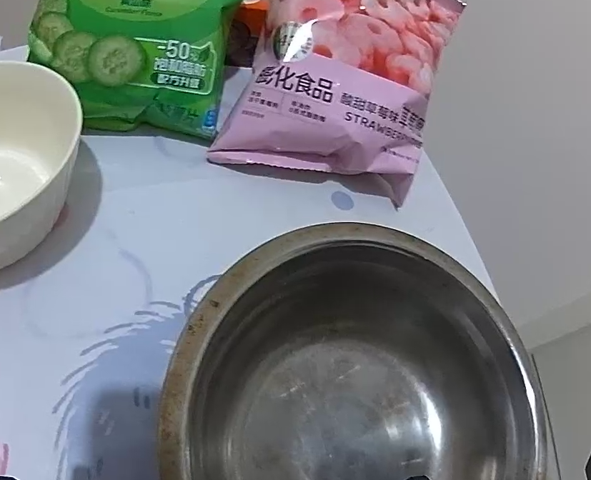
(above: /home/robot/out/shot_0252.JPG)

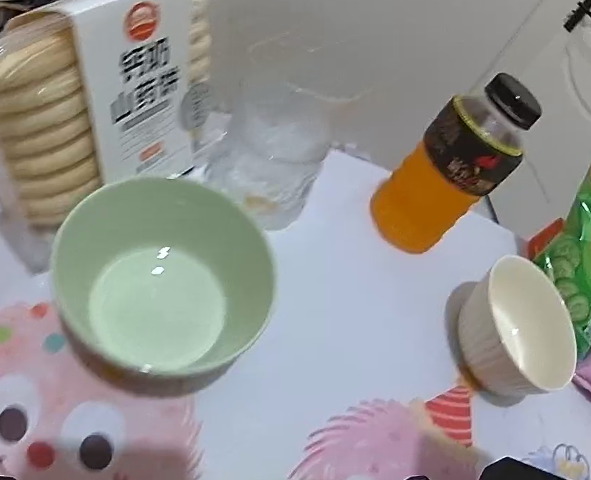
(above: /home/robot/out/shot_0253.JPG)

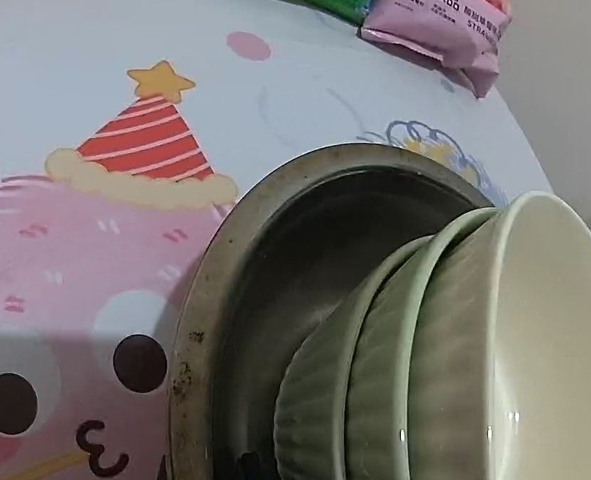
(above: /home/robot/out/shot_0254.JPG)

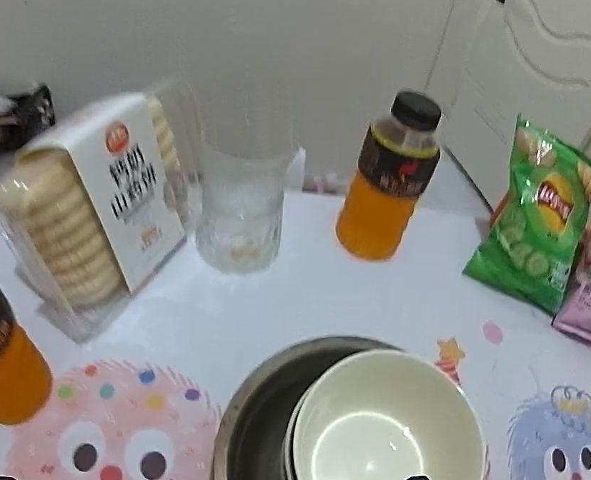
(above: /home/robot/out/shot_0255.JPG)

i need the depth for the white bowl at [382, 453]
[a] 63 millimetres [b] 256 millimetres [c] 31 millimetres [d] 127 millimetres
b
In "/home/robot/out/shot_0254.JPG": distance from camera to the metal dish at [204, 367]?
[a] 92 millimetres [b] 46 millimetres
a
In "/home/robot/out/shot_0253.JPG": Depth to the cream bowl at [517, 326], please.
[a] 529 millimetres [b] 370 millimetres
b
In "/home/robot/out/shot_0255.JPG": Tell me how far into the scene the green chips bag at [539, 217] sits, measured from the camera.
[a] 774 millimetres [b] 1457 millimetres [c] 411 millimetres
c
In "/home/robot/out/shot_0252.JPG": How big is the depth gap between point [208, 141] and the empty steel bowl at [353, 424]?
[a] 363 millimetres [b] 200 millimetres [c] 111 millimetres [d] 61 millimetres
d
